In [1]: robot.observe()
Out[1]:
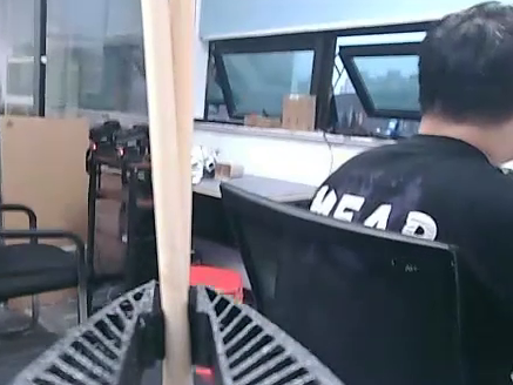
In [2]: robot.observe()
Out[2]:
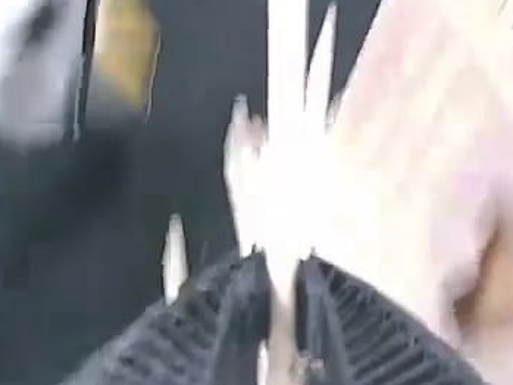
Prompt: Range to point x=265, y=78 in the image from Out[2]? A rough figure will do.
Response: 0.3 m.

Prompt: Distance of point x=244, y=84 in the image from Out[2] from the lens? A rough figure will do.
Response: 0.3 m.

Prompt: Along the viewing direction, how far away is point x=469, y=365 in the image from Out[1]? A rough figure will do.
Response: 0.7 m.

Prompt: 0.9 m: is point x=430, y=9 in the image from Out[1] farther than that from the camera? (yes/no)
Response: Yes.

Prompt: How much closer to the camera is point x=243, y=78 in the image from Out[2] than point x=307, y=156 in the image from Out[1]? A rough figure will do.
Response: 2.1 m.

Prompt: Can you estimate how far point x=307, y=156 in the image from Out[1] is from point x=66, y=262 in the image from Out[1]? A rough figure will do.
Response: 1.2 m.

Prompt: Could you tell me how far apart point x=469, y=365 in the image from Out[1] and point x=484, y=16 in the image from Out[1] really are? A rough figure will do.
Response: 0.5 m.

